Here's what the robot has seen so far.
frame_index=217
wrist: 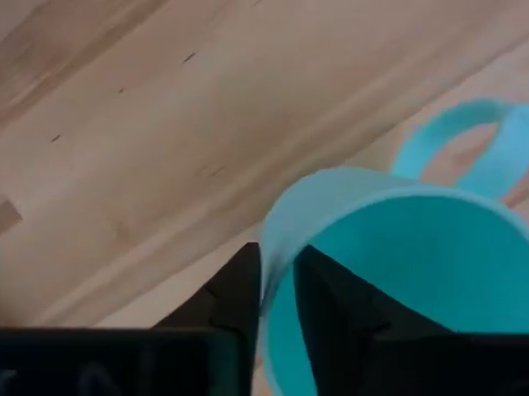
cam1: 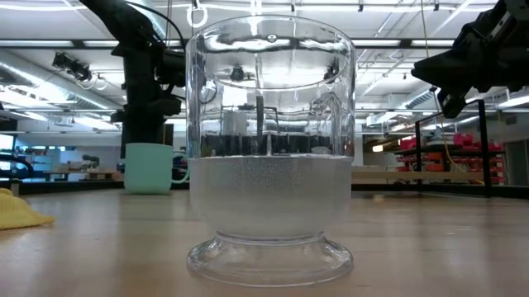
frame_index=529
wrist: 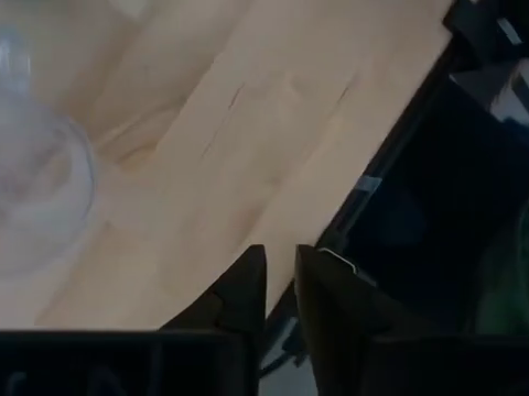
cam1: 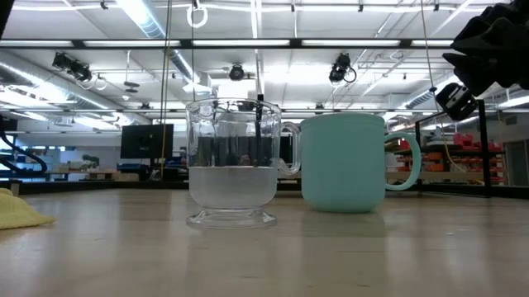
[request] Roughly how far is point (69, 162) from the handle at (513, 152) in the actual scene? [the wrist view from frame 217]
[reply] 18.4 centimeters
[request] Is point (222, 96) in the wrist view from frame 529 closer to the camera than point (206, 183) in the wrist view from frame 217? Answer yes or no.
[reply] no
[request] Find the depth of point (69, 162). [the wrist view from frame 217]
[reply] 17.6 centimeters
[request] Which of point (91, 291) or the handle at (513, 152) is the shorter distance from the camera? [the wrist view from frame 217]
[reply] the handle at (513, 152)
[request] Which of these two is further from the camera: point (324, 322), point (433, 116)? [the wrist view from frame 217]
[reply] point (433, 116)
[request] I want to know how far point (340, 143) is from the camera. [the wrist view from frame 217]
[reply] 18.1 centimeters
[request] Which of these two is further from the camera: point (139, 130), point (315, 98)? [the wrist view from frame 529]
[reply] point (315, 98)
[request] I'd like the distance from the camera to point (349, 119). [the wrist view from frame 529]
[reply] 28.5 centimeters
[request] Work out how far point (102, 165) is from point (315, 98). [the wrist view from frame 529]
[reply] 15.8 centimeters
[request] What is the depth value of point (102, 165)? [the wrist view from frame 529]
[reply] 21.8 centimeters
